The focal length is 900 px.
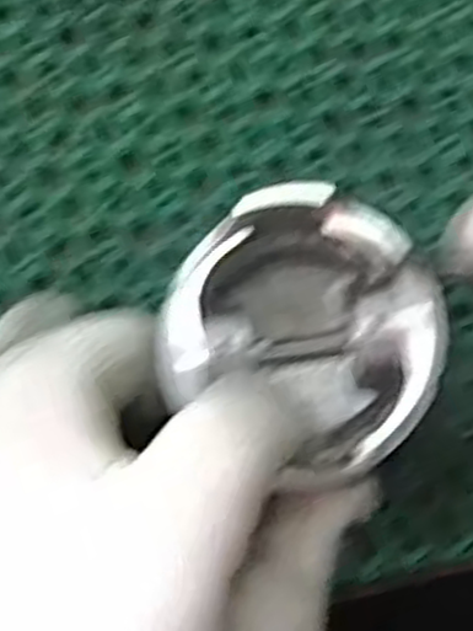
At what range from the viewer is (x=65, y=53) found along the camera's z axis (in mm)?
265

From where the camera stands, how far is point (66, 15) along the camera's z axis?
265 mm

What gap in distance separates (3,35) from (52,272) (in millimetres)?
73

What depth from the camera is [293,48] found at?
26.1cm

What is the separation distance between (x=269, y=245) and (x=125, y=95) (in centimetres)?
6.6

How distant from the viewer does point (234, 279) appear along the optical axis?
0.789 ft

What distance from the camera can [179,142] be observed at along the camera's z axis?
25.9 cm

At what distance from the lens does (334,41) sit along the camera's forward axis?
0.260m

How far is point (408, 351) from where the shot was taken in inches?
8.26

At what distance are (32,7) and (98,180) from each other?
57mm

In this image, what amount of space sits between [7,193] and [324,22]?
10.5 centimetres

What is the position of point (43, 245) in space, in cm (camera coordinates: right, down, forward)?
(-5.4, -2.1, 25.8)

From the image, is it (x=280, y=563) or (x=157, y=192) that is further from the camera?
(x=157, y=192)

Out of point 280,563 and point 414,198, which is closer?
point 280,563

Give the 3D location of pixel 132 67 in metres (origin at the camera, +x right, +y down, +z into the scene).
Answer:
(-0.030, -0.073, 0.263)

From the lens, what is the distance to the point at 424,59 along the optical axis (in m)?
0.257

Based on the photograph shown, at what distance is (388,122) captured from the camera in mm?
256

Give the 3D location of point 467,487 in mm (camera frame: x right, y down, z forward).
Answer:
(62, 45, 241)

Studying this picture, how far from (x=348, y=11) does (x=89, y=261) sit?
0.106 meters

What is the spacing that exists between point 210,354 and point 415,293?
5.0cm
